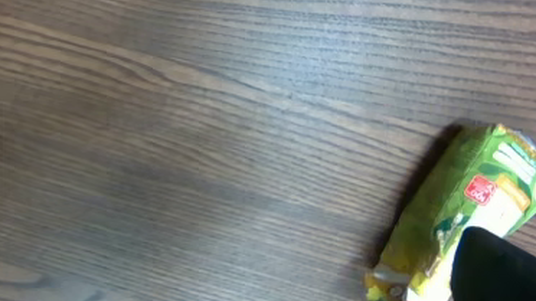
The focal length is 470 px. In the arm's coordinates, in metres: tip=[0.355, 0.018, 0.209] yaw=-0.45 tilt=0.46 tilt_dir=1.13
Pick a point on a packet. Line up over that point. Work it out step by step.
Packet: pixel (492, 182)
Where the gripper would land: (200, 139)
Error right in the picture ≈ 0.167 m
Error up in the picture ≈ -0.018 m
Picture right, in the arm's axes = (cos(yaw), sin(yaw)) = (cos(-0.45), sin(-0.45)) = (0.900, -0.435)
Picture up, in the arm's axes = (-sin(yaw), cos(yaw)) = (0.435, 0.900)
Move = error right × picture right + error up × picture up = 0.167 × (0.900, -0.435) + (-0.018) × (0.435, 0.900) = (0.142, -0.089) m
New position = tip + move = (0.355, 0.018) + (0.142, -0.089) = (0.497, -0.071) m
Length of the move = √(0.142² + (-0.089)²) = 0.168 m
Lined up to begin with (within 0.02 m)? 0.168 ≥ 0.02, so no
